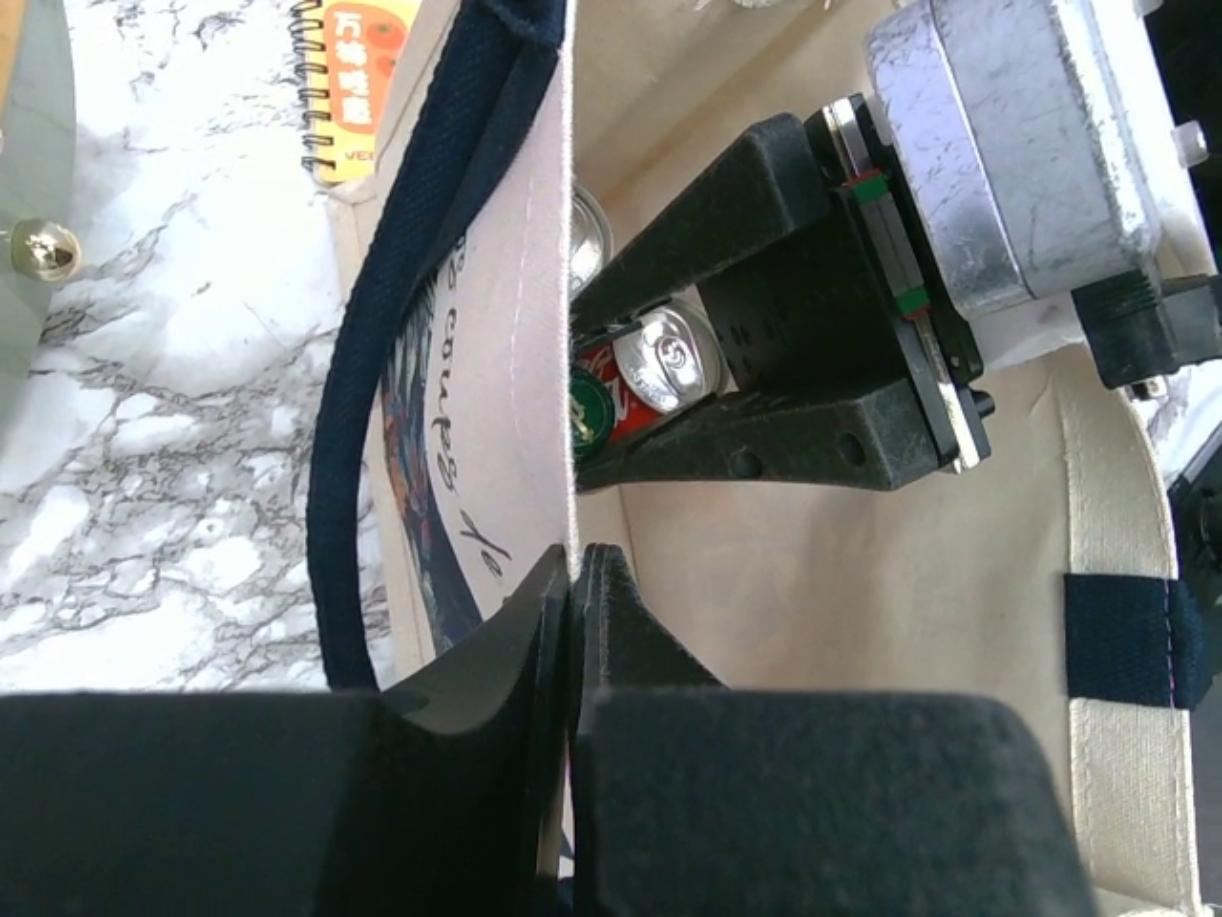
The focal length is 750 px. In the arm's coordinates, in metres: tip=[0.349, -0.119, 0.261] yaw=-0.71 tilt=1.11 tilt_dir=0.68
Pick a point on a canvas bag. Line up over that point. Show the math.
Canvas bag: at (923, 587)
Going straight down, the gripper lands at: (431, 598)
Gap right in the image ≈ 0.149 m
Gap up in the image ≈ -0.001 m
Image right, in the arm's axes = (cos(yaw), sin(yaw)) = (cos(-0.71), sin(-0.71)) = (0.758, -0.652)
Image up, in the arm's axes = (-sin(yaw), cos(yaw)) = (0.652, 0.758)
Move = gap right × image right + gap up × image up = 0.149 × (0.758, -0.652) + (-0.001) × (0.652, 0.758) = (0.112, -0.098) m
New position = tip + move = (0.349, -0.119) + (0.112, -0.098) = (0.461, -0.217) m
Length of the move = √(0.112² + (-0.098)²) = 0.149 m
Lined up before the move (within 0.02 m)? 0.149 ≥ 0.02, so no
